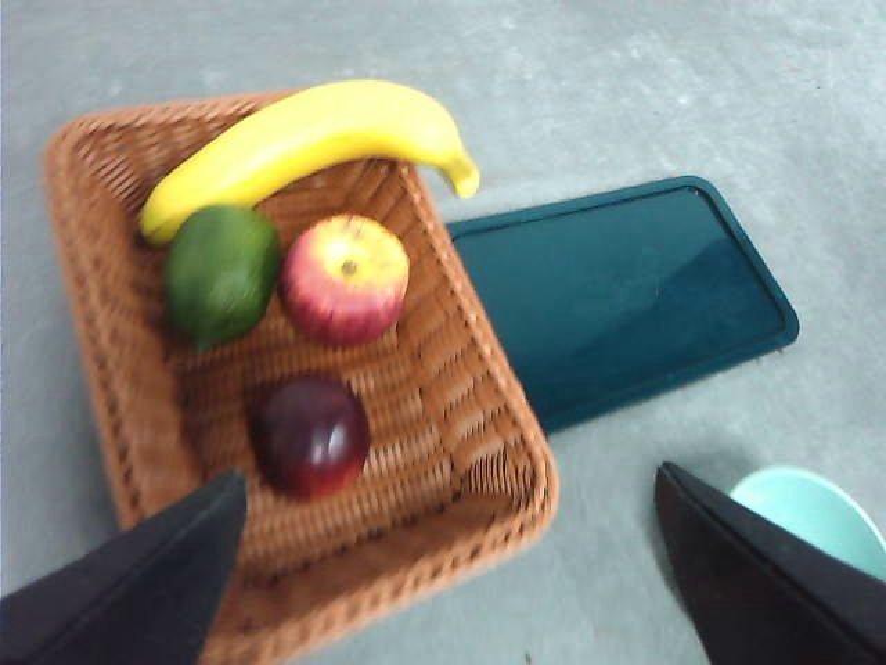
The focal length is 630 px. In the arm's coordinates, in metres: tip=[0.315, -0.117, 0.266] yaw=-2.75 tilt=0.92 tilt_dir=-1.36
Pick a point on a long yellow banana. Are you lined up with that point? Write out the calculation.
Long yellow banana: pixel (306, 139)
Going straight down, the gripper lands at: (367, 611)
Error right in the picture ≈ -0.053 m
Error up in the picture ≈ 0.241 m
Picture right, in the arm's axes = (cos(yaw), sin(yaw)) = (cos(-2.75), sin(-2.75)) = (-0.924, -0.382)
Picture up, in the arm's axes = (-sin(yaw), cos(yaw)) = (0.382, -0.924)
Move = error right × picture right + error up × picture up = -0.053 × (-0.924, -0.382) + 0.241 × (0.382, -0.924) = (0.141, -0.202) m
Target = tip + move = (0.315, -0.117) + (0.141, -0.202) = (0.456, -0.319) m
Length of the move = √(0.141² + (-0.202)²) = 0.246 m
Lined up (within 0.02 m)? 0.246 ≥ 0.02, so no
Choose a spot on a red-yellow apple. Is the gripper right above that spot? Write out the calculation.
Red-yellow apple: pixel (344, 277)
Going straight down, the gripper lands at: (367, 611)
Error right in the picture ≈ -0.025 m
Error up in the picture ≈ 0.157 m
Picture right, in the arm's axes = (cos(yaw), sin(yaw)) = (cos(-2.75), sin(-2.75)) = (-0.924, -0.382)
Picture up, in the arm's axes = (-sin(yaw), cos(yaw)) = (0.382, -0.924)
Move = error right × picture right + error up × picture up = -0.025 × (-0.924, -0.382) + 0.157 × (0.382, -0.924) = (0.083, -0.136) m
Target = tip + move = (0.315, -0.117) + (0.083, -0.136) = (0.398, -0.253) m
Length of the move = √(0.083² + (-0.136)²) = 0.159 m
Lined up (within 0.02 m)? 0.159 ≥ 0.02, so no
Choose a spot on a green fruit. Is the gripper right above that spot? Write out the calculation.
Green fruit: pixel (219, 272)
Going straight down, the gripper lands at: (367, 611)
Error right in the picture ≈ -0.088 m
Error up in the picture ≈ 0.157 m
Picture right, in the arm's axes = (cos(yaw), sin(yaw)) = (cos(-2.75), sin(-2.75)) = (-0.924, -0.382)
Picture up, in the arm's axes = (-sin(yaw), cos(yaw)) = (0.382, -0.924)
Move = error right × picture right + error up × picture up = -0.088 × (-0.924, -0.382) + 0.157 × (0.382, -0.924) = (0.141, -0.111) m
Target = tip + move = (0.315, -0.117) + (0.141, -0.111) = (0.456, -0.228) m
Length of the move = √(0.141² + (-0.111)²) = 0.179 m
Lined up (within 0.02 m)? 0.179 ≥ 0.02, so no
